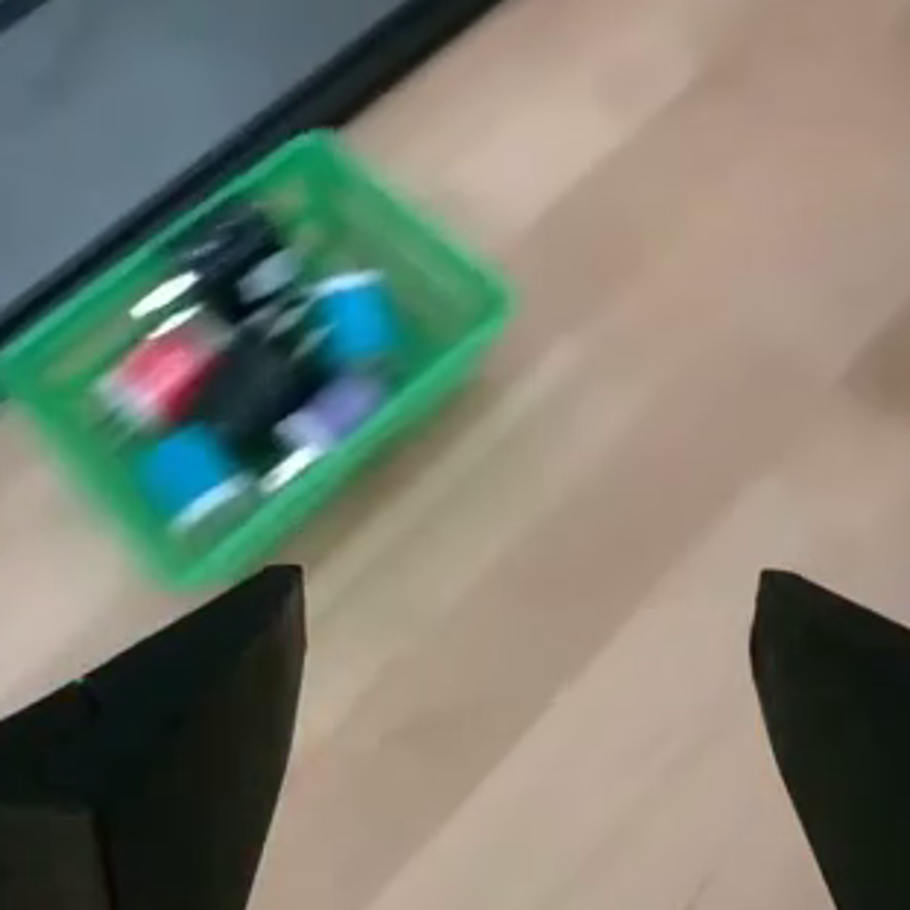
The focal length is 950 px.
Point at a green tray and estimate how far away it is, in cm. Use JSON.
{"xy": [352, 226], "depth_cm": 37.4}
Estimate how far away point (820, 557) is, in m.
0.35
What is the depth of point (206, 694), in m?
0.07
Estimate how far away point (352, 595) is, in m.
0.34
